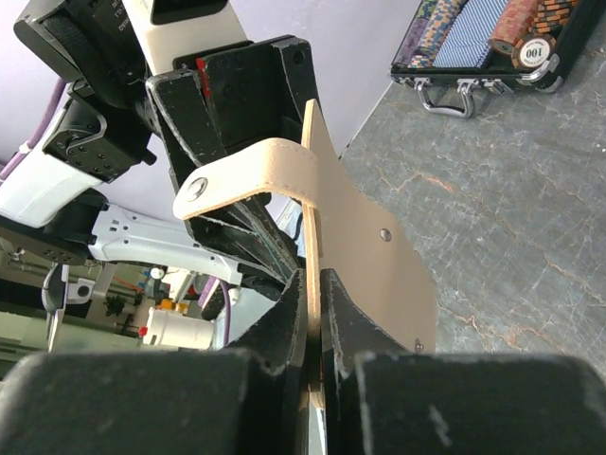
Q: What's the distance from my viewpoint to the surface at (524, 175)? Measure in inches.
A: 15.1
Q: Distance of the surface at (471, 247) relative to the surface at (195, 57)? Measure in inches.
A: 12.7
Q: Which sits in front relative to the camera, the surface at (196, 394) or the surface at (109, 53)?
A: surface at (196, 394)
